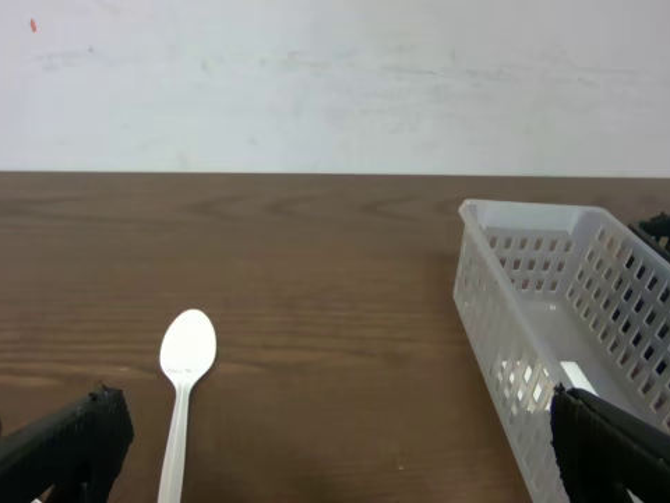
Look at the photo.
I need to know: is the spoon at pixel x=182, y=369 over 200 mm from the camera? (yes/no) Answer: Yes.
I need to know: is the white basket at pixel x=584, y=322 over 700 mm from the camera? (yes/no) Answer: No.
I need to know: is the point at x=166, y=333 over 100 mm from the camera? (yes/no) Answer: Yes.
I need to know: is the point at x=239, y=74 over 800 mm from the camera? (yes/no) Answer: No.
